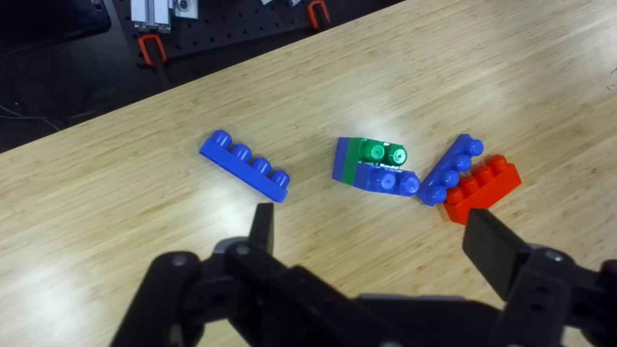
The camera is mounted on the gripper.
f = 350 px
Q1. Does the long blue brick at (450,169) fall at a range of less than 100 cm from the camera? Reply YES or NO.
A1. YES

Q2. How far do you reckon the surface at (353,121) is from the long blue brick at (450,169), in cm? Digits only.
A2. 17.3

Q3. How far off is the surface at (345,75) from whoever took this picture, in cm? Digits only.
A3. 51.3

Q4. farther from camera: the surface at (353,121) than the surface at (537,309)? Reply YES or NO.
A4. YES

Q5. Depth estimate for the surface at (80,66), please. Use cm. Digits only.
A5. 48.8

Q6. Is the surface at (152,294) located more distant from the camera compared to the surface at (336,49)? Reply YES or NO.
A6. NO

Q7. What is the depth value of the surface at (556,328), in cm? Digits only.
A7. 7.7

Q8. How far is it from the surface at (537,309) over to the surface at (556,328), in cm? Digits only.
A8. 0.7

